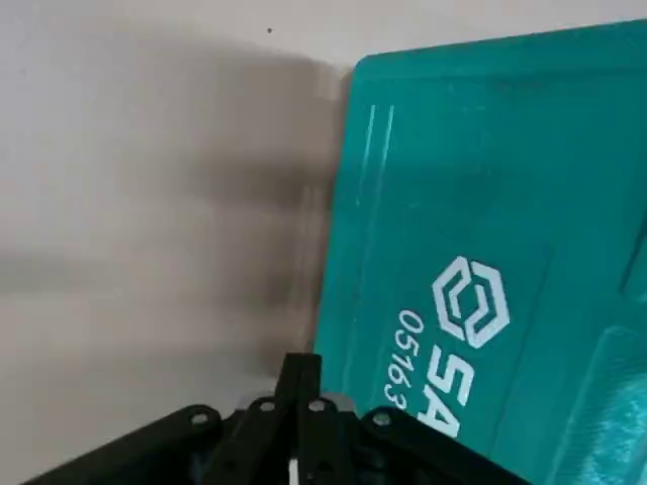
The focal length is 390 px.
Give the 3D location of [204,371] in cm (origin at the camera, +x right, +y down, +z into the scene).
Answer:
(-10.1, 10.3, 32.6)

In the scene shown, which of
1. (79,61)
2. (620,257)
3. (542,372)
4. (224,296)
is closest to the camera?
(620,257)

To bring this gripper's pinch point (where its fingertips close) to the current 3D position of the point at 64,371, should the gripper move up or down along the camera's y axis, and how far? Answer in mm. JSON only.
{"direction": "down", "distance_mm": 38}

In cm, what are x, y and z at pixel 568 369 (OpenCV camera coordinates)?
(8.9, 4.5, 14.3)

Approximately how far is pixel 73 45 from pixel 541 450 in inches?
12.28

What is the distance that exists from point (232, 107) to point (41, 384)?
9.33 inches

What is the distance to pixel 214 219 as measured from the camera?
292 millimetres

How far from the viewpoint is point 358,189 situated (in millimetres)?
274

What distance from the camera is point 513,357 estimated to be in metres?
0.16

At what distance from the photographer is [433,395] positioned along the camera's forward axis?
0.648 feet

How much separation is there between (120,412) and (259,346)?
118 millimetres

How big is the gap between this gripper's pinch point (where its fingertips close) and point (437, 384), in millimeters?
77

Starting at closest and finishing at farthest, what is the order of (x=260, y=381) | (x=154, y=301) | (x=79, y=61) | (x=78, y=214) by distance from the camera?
1. (x=79, y=61)
2. (x=78, y=214)
3. (x=154, y=301)
4. (x=260, y=381)

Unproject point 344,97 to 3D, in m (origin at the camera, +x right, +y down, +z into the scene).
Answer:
(0.015, -0.118, 0.307)

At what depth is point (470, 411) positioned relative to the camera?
0.17m

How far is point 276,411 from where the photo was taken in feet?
0.35

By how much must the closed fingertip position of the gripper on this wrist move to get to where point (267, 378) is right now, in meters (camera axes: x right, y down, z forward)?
(-0.044, 0.068, 0.200)

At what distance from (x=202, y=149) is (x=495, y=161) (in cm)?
19.4

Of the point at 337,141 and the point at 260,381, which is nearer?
the point at 337,141

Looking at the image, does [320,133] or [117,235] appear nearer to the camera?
[117,235]

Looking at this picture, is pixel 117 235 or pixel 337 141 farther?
pixel 337 141

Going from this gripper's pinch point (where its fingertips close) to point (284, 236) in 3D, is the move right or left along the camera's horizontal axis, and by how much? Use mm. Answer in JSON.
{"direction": "left", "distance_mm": 25}

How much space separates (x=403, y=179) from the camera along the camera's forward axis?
232 mm

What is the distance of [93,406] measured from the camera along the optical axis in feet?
0.97

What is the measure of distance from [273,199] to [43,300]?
6.74 inches

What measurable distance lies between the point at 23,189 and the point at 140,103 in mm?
87

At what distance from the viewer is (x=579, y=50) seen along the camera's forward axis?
0.14m
